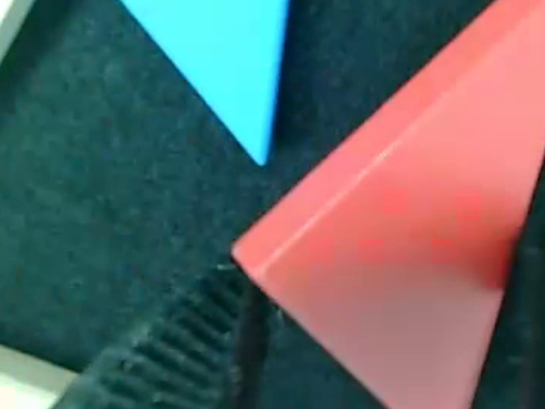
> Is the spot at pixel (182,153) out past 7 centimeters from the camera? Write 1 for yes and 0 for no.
1
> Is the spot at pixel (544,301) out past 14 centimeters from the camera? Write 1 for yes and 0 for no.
0
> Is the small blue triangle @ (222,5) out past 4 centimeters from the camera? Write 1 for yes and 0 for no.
1
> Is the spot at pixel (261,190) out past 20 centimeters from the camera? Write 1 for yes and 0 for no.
0
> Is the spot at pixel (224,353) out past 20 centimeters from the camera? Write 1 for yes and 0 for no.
0
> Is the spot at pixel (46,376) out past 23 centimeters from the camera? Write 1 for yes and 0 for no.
0
